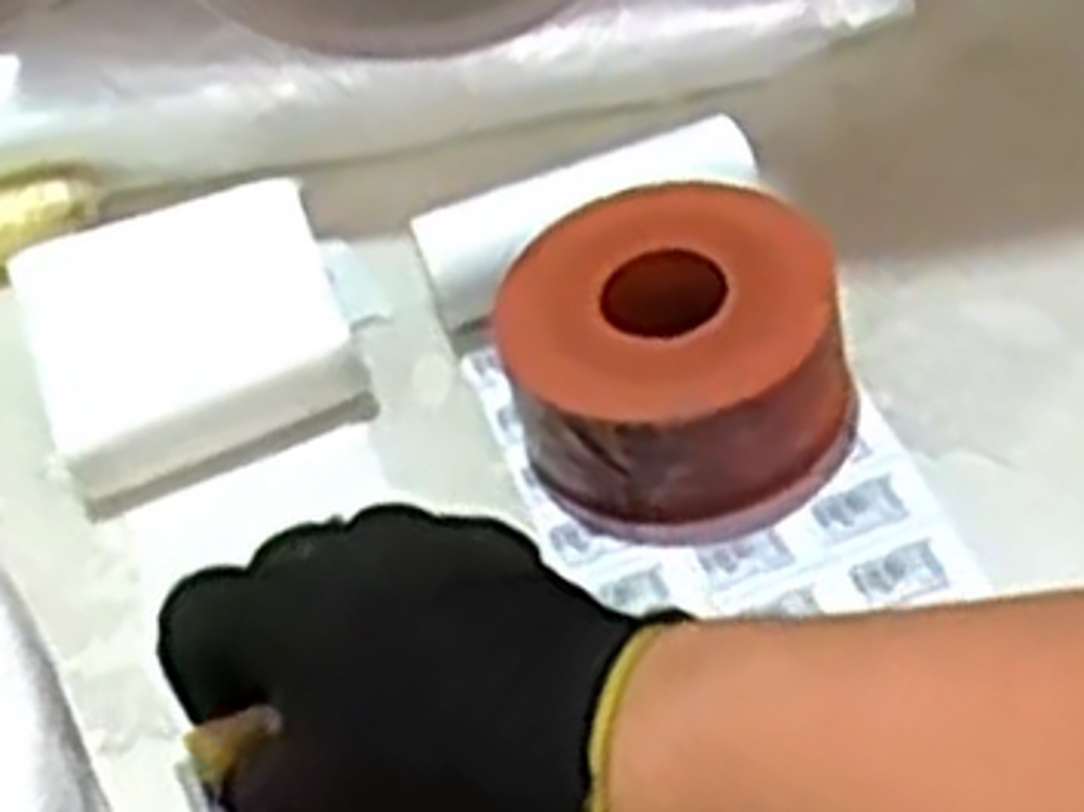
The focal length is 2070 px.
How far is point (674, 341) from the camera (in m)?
0.60
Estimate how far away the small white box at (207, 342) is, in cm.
66.5
